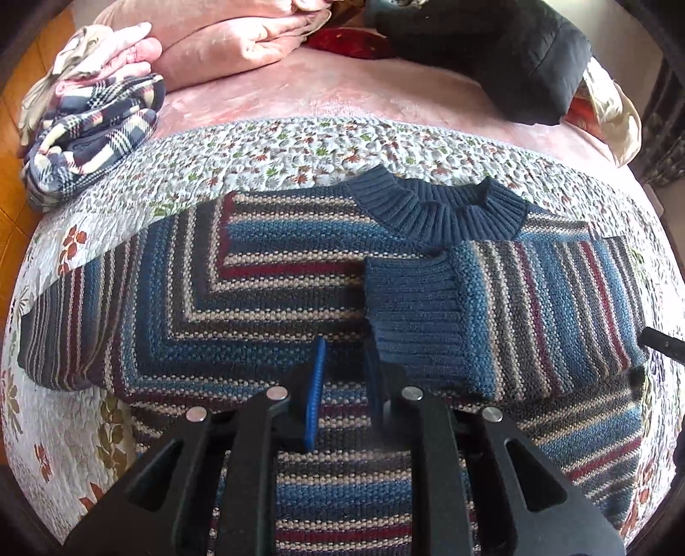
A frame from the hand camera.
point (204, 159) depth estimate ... 26.3 centimeters
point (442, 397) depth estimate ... 15.5 centimeters
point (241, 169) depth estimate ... 25.1 centimeters
